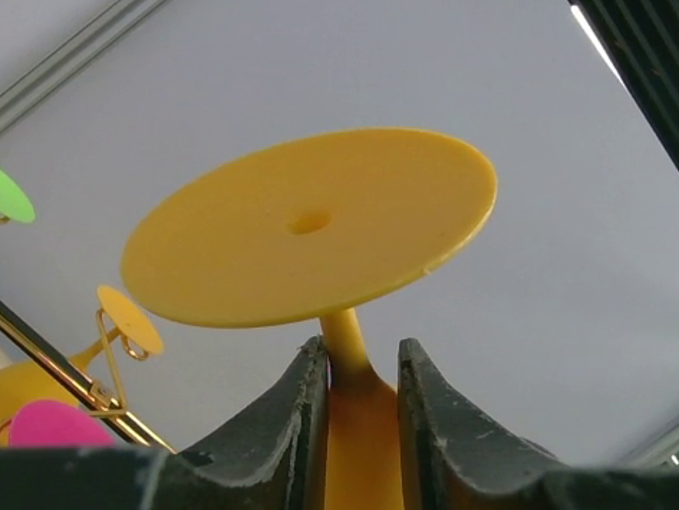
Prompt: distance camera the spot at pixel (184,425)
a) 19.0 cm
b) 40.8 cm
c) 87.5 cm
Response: c) 87.5 cm

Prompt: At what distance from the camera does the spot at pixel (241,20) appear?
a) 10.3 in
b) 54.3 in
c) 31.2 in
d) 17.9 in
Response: c) 31.2 in

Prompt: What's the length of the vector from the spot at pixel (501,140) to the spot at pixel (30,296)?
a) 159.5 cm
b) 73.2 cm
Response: b) 73.2 cm

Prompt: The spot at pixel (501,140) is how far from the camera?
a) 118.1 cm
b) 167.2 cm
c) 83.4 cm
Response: c) 83.4 cm

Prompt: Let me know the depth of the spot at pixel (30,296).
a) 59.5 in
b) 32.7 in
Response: b) 32.7 in

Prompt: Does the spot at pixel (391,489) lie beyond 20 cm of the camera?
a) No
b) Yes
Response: a) No

